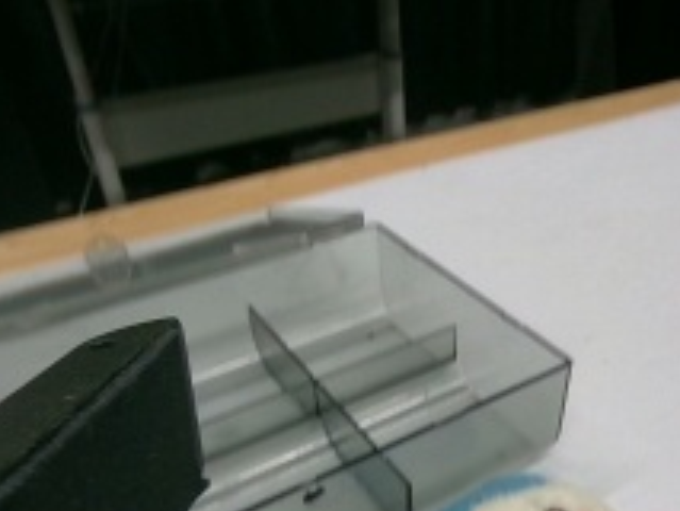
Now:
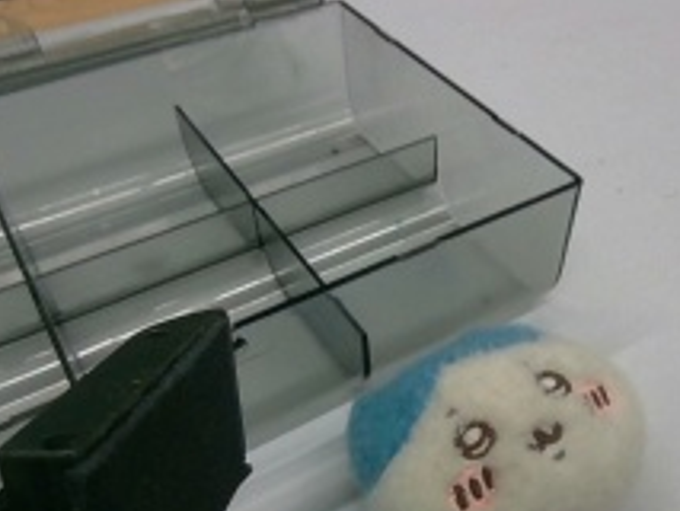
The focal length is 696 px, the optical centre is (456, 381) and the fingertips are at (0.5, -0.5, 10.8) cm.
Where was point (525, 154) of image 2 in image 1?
[526, 340]
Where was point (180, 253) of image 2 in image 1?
[249, 423]
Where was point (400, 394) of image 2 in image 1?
out of view
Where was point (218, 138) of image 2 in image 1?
[282, 329]
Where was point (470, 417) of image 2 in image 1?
out of view
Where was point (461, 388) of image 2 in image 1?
out of view
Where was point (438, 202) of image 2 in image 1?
[458, 377]
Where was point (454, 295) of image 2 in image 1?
[476, 452]
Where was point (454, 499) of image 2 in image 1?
out of view
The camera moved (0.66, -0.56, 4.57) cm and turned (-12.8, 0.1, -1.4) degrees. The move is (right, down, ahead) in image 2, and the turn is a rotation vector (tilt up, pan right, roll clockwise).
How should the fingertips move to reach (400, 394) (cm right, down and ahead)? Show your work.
Match in image 1: out of view, so can't triangulate
Estimated depth: about 14.3 cm
Right of the camera = (x - centre x) * depth / focal length = (400 - 456) * 14.3 / 696 = -1.2 cm
Down from the camera = (y - centre y) * depth / focal length = (394 - 381) * 14.3 / 696 = 0.3 cm
From the fingertips = (right, down, depth) - fingertips = (-1.2, 0.3, 14.3) - (0.5, -0.5, 10.8) = (-1.7, 0.8, 3.5) cm
Between the fingers? no
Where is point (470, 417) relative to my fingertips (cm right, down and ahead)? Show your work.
Match in image 1: out of view, so can't triangulate
Estimated depth: about 13.5 cm
Right of the camera = (x - centre x) * depth / focal length = (470 - 456) * 13.5 / 696 = 0.3 cm
Down from the camera = (y - centre y) * depth / focal length = (417 - 381) * 13.5 / 696 = 0.7 cm
From the fingertips = (right, down, depth) - fingertips = (0.3, 0.7, 13.5) - (0.5, -0.5, 10.8) = (-0.2, 1.2, 2.7) cm
Between the fingers? no
